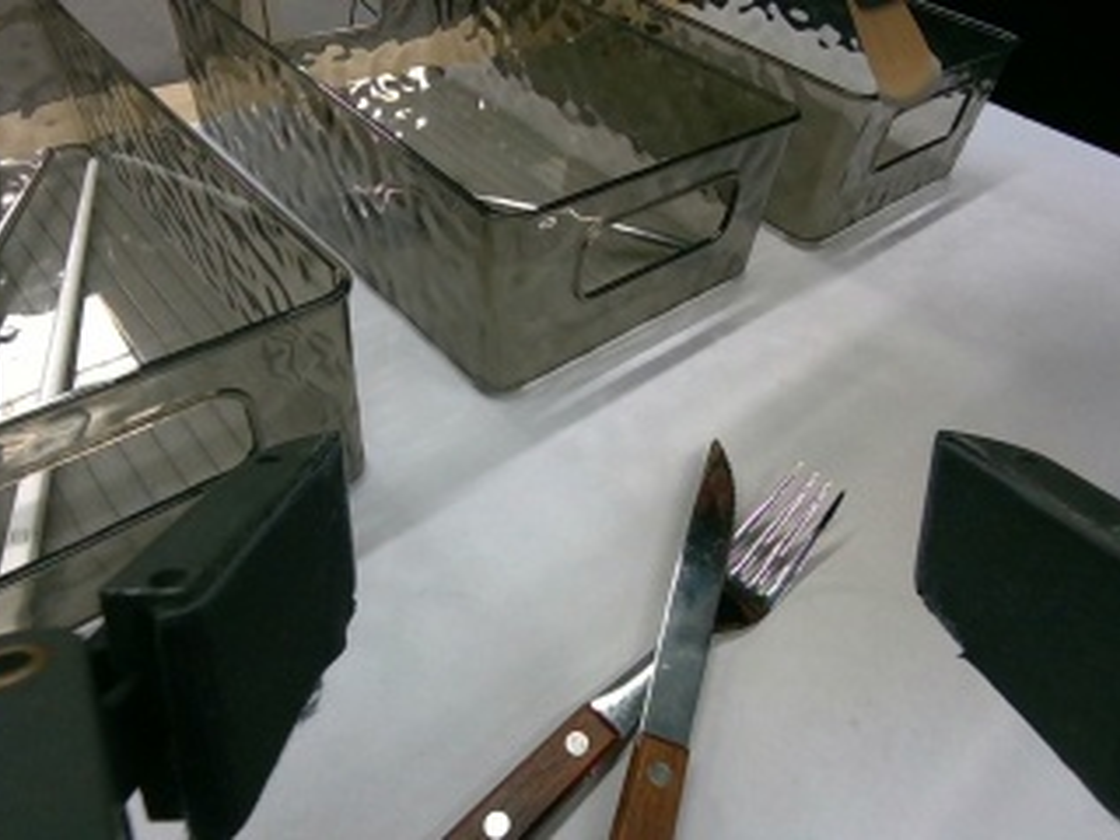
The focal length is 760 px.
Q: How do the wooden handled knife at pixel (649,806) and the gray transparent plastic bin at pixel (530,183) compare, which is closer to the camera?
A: The wooden handled knife.
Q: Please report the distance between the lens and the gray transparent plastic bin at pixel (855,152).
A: Around 0.342m.
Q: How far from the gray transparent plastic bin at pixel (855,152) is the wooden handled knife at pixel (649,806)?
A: Around 0.290m.
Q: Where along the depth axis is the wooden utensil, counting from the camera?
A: Around 0.211m.
